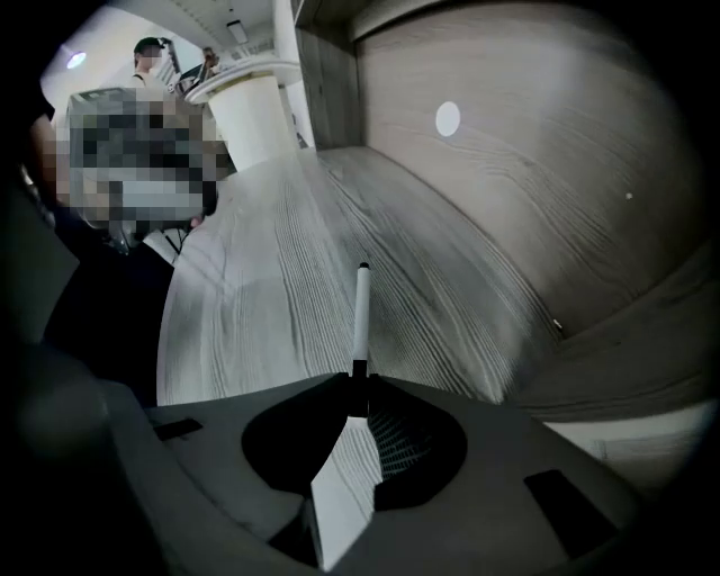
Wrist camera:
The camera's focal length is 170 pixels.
Q: If I'm looking through this camera, how far away is the spot at (423, 307)? Use mm. Return JSON.
A: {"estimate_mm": 146}
Q: If you measured straight from the spot at (423, 307) to the spot at (423, 159) with a ruler, what would you get? Use mm. Return JSON.
A: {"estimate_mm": 261}
Q: Estimate the camera's range to the spot at (287, 179). Use mm. Return JSON.
A: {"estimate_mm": 299}
Q: How much distance separates the camera from the spot at (423, 159)? Use mm. Return JSON.
A: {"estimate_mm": 240}
Q: Quick one: depth of the spot at (503, 315)? Use mm. Return JSON.
A: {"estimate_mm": 136}
